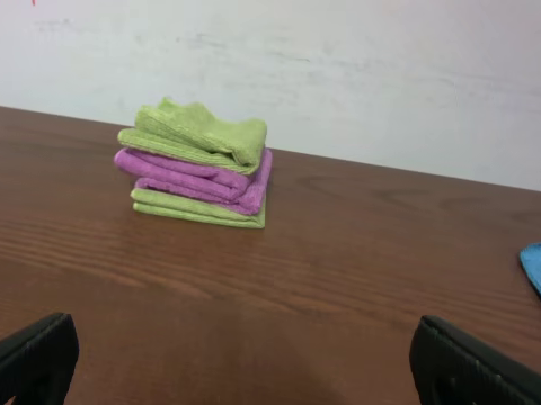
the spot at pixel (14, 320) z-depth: 0.266 meters
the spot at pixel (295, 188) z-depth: 0.521 meters
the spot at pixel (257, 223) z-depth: 0.416 meters
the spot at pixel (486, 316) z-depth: 0.364 meters
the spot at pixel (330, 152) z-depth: 0.667 meters
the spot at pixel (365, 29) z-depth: 0.574 meters
